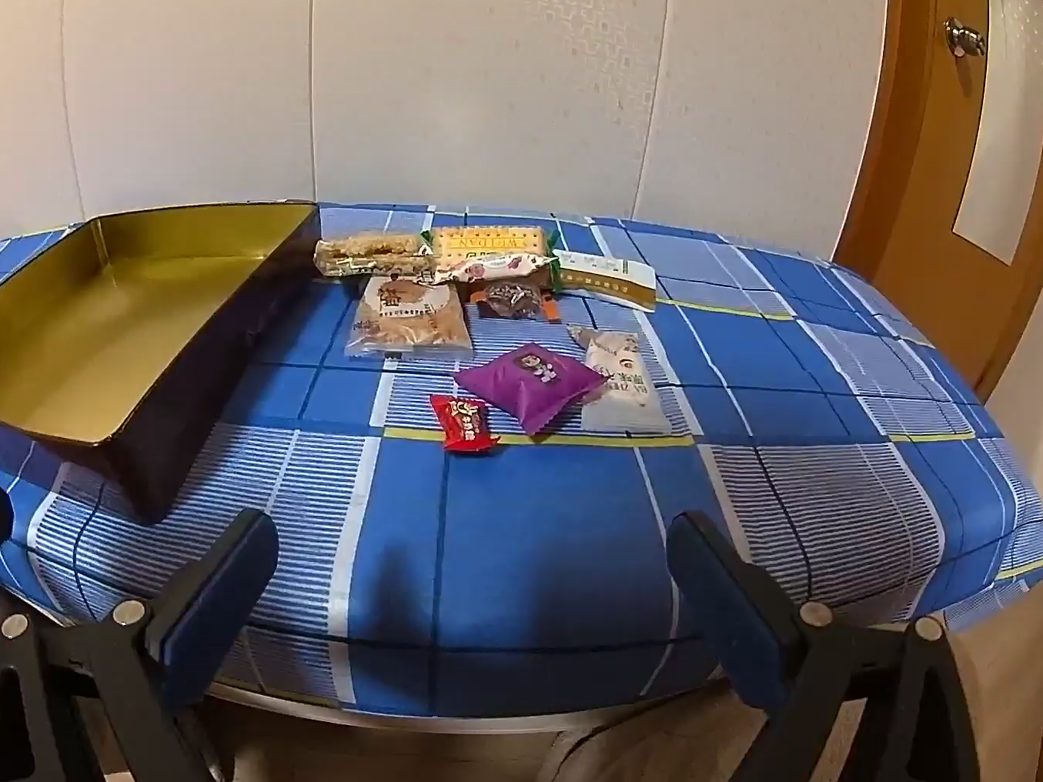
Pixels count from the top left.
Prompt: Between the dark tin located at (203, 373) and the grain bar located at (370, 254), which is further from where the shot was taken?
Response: I'd go with the grain bar.

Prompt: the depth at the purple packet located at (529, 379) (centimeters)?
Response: Around 23 cm.

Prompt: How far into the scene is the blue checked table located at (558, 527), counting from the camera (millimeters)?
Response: It's roughly 192 mm from the lens.

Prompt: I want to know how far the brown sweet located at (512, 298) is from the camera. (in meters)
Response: Around 0.31 m.

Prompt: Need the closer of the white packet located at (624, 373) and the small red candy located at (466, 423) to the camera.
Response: The small red candy is closer.

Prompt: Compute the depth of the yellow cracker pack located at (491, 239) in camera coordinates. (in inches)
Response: Maybe 14 in.

